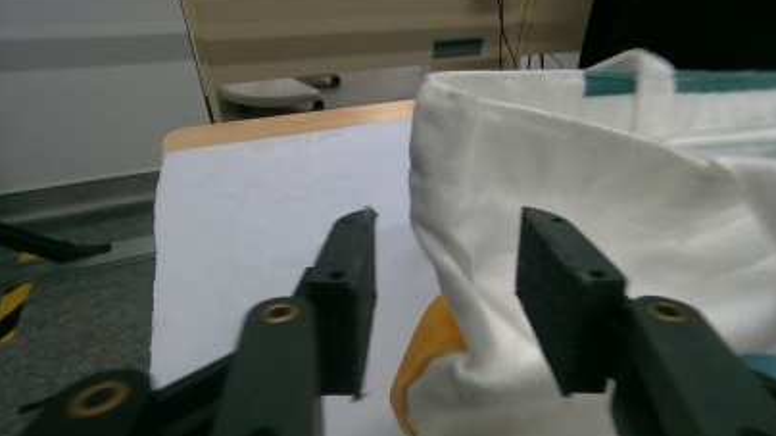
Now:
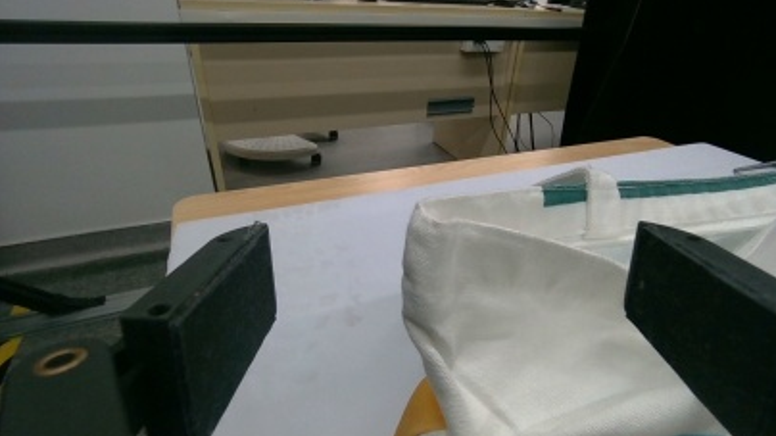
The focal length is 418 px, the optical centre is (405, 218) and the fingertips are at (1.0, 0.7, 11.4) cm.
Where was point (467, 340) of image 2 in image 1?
[488, 253]
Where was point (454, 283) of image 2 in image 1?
[472, 180]
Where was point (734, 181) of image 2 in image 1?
out of view
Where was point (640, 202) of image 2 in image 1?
[697, 99]
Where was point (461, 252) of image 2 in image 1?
[482, 141]
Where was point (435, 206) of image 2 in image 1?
[450, 82]
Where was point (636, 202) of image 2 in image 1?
[692, 98]
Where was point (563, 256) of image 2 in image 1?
[606, 145]
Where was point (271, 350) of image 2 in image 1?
[269, 278]
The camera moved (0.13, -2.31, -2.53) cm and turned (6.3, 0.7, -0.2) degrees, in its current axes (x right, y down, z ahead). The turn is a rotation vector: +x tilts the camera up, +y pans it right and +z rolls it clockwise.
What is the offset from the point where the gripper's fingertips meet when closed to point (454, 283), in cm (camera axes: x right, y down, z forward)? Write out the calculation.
Match in image 1: (472, 180)
Lens distortion: small
Corrected for the turn = (472, 180) rotated by (-6.3, -0.7, 0.2) degrees = (467, 226)
Disparity in y = 226 - 283 = -57 px
Pixels from centre = 226 - 218 = 8 px
Depth = (focal length · move down - pixels from centre · move ahead) / disparity = (418 · (-2.31) - 8 · (-2.53)) / (-57) = (-965.58 - (-20.24)) / (-57) = -945.34 / (-57) = 16.6 cm
Right of the camera = (x - centre x) · depth / focal length = (454 - 405) · 16.6 / 418 = 1.9 cm
Down from the camera = (y - centre y) · depth / focal length = (283 - 218) · 16.6 / 418 = 2.6 cm
From the fingertips = (right, down, depth) - fingertips = (1.9, 2.6, 16.6) - (1.0, 0.7, 11.4) = (0.9, 1.9, 5.2) cm
If I closed now, would that point be between the fingertips? no
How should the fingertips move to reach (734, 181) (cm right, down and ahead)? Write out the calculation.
Match in image 1: out of view, so can't triangulate
Depth ≈ 24.6 cm
Right of the camera ≈ 19.6 cm
Down from the camera ≈ -2.2 cm
From the fingertips = (right, down, depth) - fingertips = (19.6, -2.2, 24.6) - (1.0, 0.7, 11.4) = (18.6, -2.9, 13.2) cm
If I closed now, would that point be between the fingertips? no
